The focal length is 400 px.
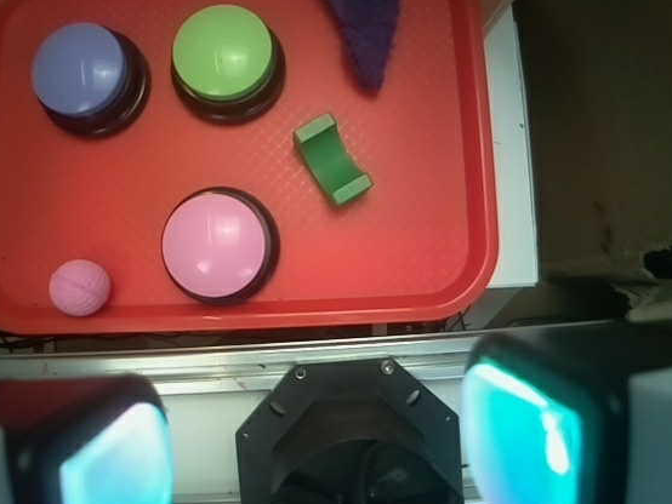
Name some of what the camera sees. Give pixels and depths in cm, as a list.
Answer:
- purple button (78, 68): 27.7 cm
- red tray (430, 278): 31.3 cm
- green button (226, 50): 28.2 cm
- pink ball (78, 287): 26.7 cm
- pink button (217, 244): 27.2 cm
- dark purple cloth (360, 9): 30.1 cm

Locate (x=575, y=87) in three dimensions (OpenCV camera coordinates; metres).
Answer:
(0.196, -0.134, 0.321)

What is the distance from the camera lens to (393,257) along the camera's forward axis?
0.311 metres

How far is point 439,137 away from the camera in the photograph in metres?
0.318

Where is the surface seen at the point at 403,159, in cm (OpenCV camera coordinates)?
(5.3, -7.3, 31.5)

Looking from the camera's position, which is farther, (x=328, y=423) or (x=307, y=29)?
(x=307, y=29)

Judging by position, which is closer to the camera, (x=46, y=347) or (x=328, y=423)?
(x=328, y=423)

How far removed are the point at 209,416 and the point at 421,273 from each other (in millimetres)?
192

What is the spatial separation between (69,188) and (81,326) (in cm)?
10.8

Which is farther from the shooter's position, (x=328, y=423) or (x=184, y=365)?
(x=184, y=365)

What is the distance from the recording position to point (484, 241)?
306mm

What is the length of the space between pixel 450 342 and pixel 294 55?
252mm

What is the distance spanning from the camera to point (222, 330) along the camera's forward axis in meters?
0.290

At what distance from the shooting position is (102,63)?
0.279m

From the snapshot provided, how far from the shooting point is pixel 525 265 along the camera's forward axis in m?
0.321

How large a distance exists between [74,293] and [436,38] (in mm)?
337

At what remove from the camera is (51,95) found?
276 mm

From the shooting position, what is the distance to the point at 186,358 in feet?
0.916
